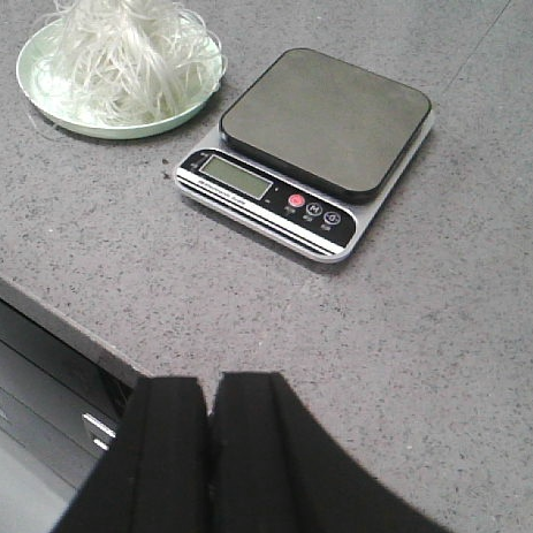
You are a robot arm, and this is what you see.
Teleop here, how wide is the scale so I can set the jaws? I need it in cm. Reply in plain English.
About 14.0 centimetres across.
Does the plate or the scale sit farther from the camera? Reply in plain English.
It's the plate.
